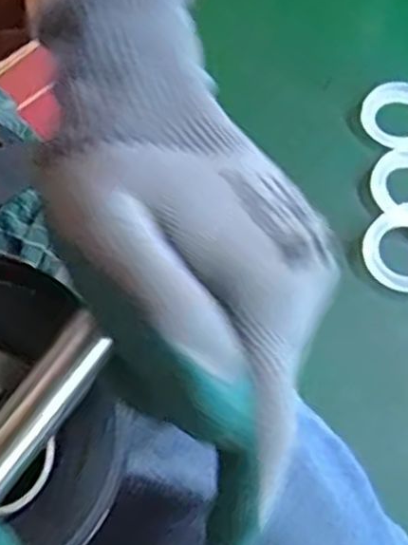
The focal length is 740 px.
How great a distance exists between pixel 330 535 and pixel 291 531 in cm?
1.6

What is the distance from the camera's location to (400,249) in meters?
0.512

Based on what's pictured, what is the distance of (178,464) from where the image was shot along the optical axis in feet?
1.055

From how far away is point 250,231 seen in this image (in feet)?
0.662

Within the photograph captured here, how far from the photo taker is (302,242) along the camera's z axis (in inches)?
8.32

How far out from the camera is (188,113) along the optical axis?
22.2 cm

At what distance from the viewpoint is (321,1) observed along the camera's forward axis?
65.3cm

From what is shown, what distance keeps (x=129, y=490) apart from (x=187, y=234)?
17.7 centimetres

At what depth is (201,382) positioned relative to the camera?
0.175 m

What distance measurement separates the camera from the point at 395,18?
0.620 m

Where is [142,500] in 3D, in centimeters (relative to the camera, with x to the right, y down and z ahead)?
(-2.7, 10.0, 32.7)

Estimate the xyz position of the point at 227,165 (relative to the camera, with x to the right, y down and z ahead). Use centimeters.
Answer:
(0.7, -3.1, 21.3)

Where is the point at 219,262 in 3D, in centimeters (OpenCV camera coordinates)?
(0.4, -0.3, 19.0)

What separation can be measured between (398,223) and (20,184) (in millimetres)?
260

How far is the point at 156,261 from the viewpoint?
18.1 centimetres
